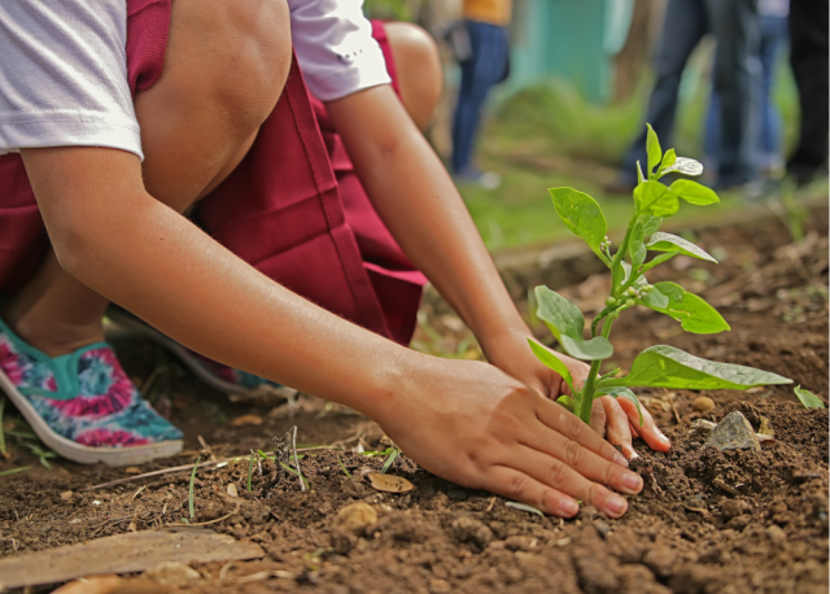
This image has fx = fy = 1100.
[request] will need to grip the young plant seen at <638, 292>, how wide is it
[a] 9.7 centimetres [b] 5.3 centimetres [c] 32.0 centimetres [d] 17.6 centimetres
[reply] d
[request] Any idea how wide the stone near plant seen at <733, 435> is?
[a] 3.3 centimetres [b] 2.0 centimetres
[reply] a
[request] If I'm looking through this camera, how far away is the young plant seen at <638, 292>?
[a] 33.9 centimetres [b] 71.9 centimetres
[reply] b
